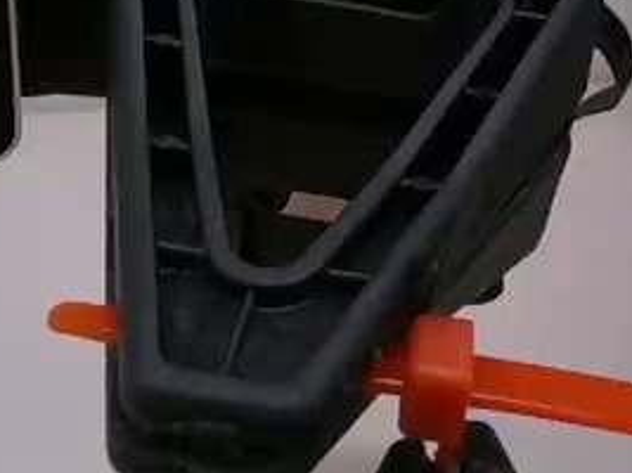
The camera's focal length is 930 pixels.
Prompt: depth from camera for pixel x=578, y=195
a: 16.3 cm
b: 34.8 cm
c: 74.2 cm
Response: c

Prompt: Please verify whether the lens is less than 100 cm from pixel x=543, y=289.
a: Yes
b: No
Response: a

Prompt: Which would the camera see as farther away: pixel x=254, y=176 or pixel x=614, y=258?
a: pixel x=254, y=176
b: pixel x=614, y=258
Response: b

Prompt: For pixel x=292, y=138 and pixel x=467, y=76, which is farther from the camera?
a: pixel x=292, y=138
b: pixel x=467, y=76
Response: a

Prompt: What's the range from the camera to pixel x=27, y=464?
a: 54.7 cm
b: 34.8 cm
Response: a

